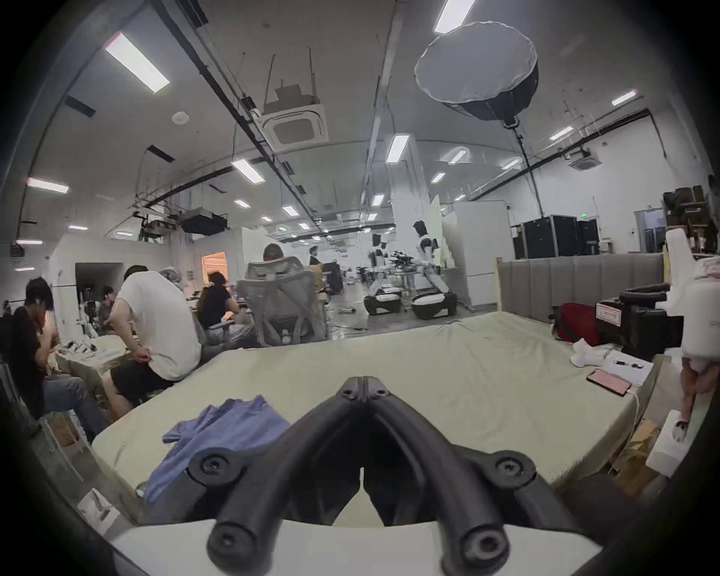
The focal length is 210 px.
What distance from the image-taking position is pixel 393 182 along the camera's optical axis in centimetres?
590.6

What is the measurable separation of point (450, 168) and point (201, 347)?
8.345 meters

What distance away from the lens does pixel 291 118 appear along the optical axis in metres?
2.316

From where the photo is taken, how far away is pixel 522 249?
12.108 ft

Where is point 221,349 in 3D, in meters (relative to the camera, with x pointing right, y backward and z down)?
(-1.147, -1.482, 0.501)

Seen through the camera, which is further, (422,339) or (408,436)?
(422,339)

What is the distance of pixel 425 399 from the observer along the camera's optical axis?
1.856ft

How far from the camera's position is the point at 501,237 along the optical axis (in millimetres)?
2931

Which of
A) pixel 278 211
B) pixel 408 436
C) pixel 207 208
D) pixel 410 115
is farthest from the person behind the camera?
pixel 278 211

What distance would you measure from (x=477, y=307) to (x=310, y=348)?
9.468 ft

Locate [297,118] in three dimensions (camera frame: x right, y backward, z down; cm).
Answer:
(-90.3, -235.4, -245.2)

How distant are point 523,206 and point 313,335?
7.657m

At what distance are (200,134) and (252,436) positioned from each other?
5.641m

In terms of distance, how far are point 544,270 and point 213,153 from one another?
6.435 metres

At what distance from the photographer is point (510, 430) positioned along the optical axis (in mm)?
343

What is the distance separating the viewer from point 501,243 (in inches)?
115.79

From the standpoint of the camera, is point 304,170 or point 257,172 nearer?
point 257,172

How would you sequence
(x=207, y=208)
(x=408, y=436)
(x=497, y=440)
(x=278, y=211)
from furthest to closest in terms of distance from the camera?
(x=278, y=211), (x=207, y=208), (x=497, y=440), (x=408, y=436)

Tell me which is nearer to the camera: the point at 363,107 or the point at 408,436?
the point at 408,436

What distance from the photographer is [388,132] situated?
518.3cm

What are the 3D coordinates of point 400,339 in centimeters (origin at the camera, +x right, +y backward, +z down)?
(22.0, -113.9, 27.9)

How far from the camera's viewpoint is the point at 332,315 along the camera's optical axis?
4.535 m

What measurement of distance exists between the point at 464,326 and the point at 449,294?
2015 mm
